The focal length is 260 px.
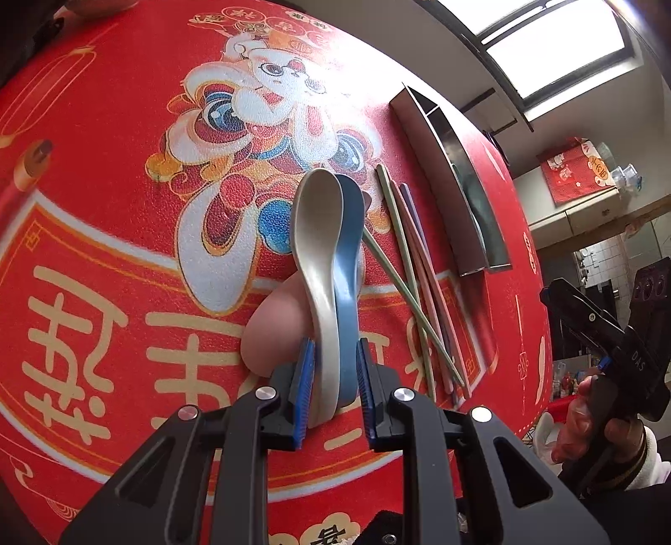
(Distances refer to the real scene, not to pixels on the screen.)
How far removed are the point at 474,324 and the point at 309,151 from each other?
0.248 meters

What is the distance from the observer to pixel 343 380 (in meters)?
0.127

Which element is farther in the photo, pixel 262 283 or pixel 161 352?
pixel 262 283

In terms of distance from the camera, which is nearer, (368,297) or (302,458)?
(302,458)

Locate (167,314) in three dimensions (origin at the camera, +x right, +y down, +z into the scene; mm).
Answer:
(-84, 18, 111)

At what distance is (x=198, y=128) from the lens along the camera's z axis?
0.143 metres

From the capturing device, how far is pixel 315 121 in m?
0.208

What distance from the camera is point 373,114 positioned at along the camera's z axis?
0.267 m

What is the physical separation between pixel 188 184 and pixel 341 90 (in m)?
0.226

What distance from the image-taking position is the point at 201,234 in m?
0.132

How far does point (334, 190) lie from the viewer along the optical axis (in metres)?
0.139

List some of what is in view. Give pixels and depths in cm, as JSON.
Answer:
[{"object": "pink spoon", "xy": [273, 331], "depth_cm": 12.4}, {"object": "blue spoon", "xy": [350, 235], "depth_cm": 15.7}, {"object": "white spoon", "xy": [319, 235], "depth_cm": 13.6}]

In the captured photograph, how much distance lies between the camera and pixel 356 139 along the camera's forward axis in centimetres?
23.1

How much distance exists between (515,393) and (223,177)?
45.3 centimetres

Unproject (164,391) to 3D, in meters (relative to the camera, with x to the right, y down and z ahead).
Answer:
(-0.084, 0.056, 0.100)

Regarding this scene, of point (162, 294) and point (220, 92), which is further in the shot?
point (220, 92)

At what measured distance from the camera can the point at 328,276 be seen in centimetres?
13.4

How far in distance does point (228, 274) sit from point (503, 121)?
1.889m
